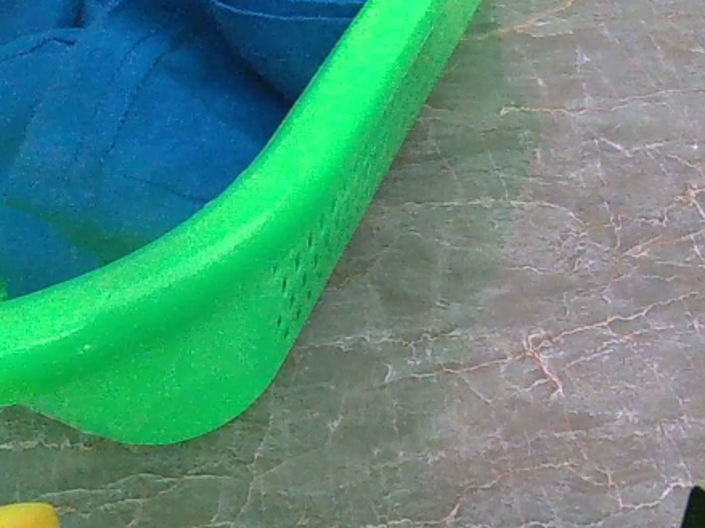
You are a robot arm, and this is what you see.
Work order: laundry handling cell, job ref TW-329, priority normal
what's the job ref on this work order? TW-329
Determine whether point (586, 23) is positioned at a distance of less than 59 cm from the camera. Yes
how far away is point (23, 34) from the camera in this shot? Roughly 24.3 cm
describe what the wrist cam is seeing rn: A bright green plastic basket with blue fabric inside sits on a grey-brown marble-look surface with pale veins. Only part of the basket is in frame, at the upper left. There's a bit of something yellow in the bottom left corner and something black at the bottom right edge.
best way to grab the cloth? Pinch a raised fold from above and lift slowly, keeping the gripper clear of the rim.
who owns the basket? Can't tell from the photo, nothing visible shows an owner.
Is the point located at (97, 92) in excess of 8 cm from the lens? Yes
